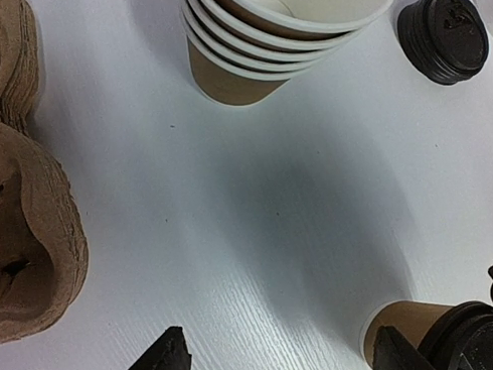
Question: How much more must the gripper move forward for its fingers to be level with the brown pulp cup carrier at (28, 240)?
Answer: 6.1 cm

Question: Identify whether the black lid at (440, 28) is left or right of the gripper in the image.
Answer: right

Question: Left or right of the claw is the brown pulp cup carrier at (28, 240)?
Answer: left

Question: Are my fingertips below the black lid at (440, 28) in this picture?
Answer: yes

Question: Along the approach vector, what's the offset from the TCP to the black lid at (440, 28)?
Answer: 23.6 cm

